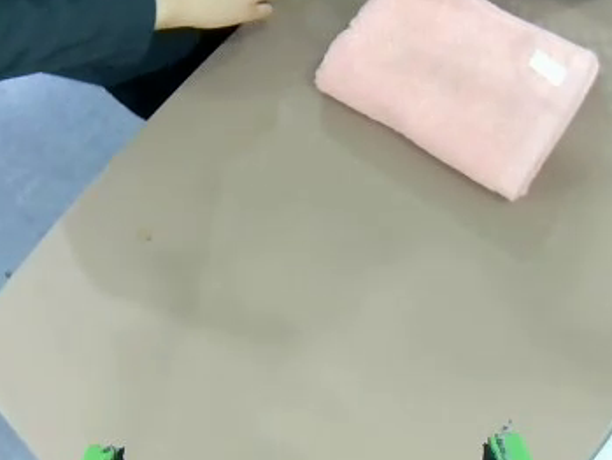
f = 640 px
> Which is further into the scene, the surface at 490,53 or the surface at 0,201? Answer in a sentence.
Comparing the surface at 0,201 and the surface at 490,53, the more distant object is the surface at 0,201.
> Which is further into the scene, the surface at 479,21 or the surface at 64,25? Answer in a sentence.
Comparing the surface at 64,25 and the surface at 479,21, the more distant object is the surface at 479,21.
> Which is further into the scene, the surface at 320,265 or the surface at 34,146? Answer in a sentence.
Comparing the surface at 34,146 and the surface at 320,265, the more distant object is the surface at 34,146.
> How much distance separates the camera from the surface at 188,280 (metres)? Answer in a sentence.
The image puts the surface at 188,280 at a depth of 0.651 m.
